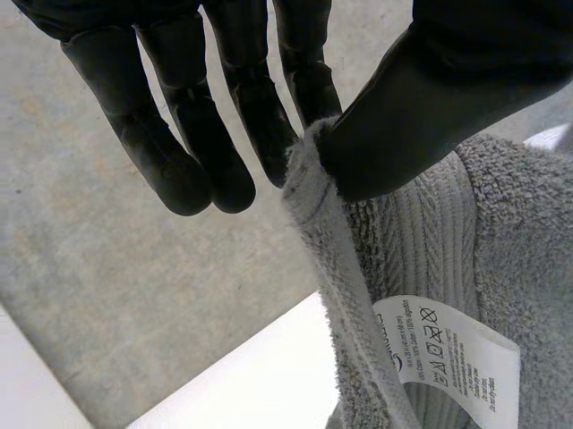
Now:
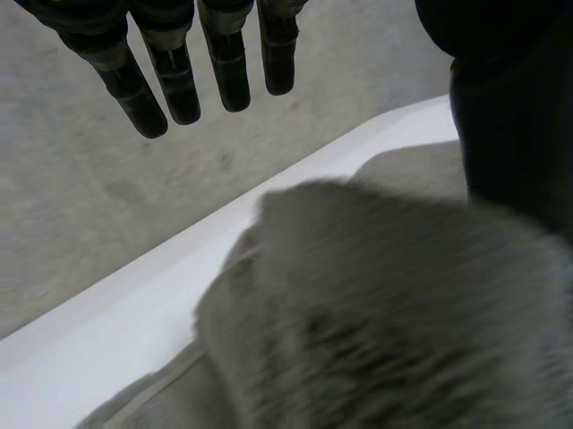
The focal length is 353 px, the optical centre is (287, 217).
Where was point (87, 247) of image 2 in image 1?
[311, 264]
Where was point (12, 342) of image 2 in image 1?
[280, 325]
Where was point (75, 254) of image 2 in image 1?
[305, 269]
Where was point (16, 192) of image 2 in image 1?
[272, 230]
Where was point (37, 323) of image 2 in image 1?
[290, 314]
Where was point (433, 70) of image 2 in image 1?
out of view
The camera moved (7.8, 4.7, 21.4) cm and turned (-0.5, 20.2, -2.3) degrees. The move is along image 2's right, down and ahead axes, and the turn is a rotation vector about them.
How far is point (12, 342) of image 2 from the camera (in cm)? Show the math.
Match in image 1: (280, 325)
Lens distortion: small
With the camera's turn undone = (280, 325) rotated by (0.5, -20.2, 2.3) degrees = (145, 327)
Shift in x = 145 - 12 = 133 px
Pixels from centre = 145 - 287 = -142 px
Depth = (focal length * move right - pixels from centre * move ahead) / shift = (353 * 7.8 - (-142) * 21.4) / 133 = (2753.4 - (-3038.8)) / 133 = 5792.2 / 133 = 43.6 cm
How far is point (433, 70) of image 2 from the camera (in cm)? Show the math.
Match in image 1: out of view, so can't triangulate
Depth by eye ~ 100.8 cm
